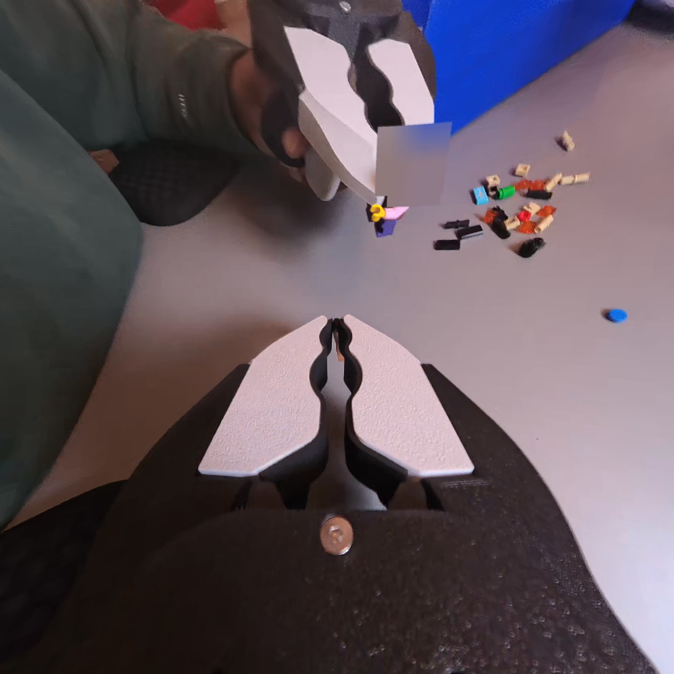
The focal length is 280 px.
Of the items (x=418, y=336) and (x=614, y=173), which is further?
(x=614, y=173)

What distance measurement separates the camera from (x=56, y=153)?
8.75 inches

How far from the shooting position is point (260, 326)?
0.696ft

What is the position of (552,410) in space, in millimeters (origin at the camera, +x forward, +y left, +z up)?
(147, -112, -38)

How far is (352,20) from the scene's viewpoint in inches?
5.46

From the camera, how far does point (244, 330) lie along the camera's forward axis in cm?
21.4

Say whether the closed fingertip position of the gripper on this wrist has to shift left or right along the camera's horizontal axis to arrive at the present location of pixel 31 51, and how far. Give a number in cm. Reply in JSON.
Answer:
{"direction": "left", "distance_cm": 24.2}

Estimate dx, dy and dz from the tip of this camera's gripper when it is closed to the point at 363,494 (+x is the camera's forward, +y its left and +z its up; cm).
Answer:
(0.5, -1.4, -9.1)

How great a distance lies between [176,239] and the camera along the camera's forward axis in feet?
0.927

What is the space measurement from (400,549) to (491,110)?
1.164 feet

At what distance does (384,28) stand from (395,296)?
5.58 inches

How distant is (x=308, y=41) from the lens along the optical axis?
0.129m

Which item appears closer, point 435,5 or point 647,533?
point 647,533

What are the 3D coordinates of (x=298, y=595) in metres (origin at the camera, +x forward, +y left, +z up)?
(0.043, 0.006, -0.039)

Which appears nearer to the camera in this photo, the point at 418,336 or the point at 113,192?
the point at 418,336

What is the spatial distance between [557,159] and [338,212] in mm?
176

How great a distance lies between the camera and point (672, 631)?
10.7 cm

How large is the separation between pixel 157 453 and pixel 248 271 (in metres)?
0.195

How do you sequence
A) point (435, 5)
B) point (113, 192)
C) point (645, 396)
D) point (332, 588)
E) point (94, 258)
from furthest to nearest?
1. point (113, 192)
2. point (94, 258)
3. point (435, 5)
4. point (645, 396)
5. point (332, 588)

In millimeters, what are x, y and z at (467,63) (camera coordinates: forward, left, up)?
(208, -96, 201)

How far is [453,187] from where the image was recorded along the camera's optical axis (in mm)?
232

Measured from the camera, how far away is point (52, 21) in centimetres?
22.5

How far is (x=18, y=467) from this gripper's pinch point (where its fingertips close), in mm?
225

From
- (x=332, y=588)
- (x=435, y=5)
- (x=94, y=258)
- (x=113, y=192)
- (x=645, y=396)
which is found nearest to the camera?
(x=332, y=588)

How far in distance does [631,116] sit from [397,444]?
33.4 cm

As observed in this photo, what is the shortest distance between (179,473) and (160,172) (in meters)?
0.359

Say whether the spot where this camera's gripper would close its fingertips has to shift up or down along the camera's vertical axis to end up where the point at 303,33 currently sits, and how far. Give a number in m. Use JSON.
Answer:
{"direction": "up", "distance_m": 0.131}
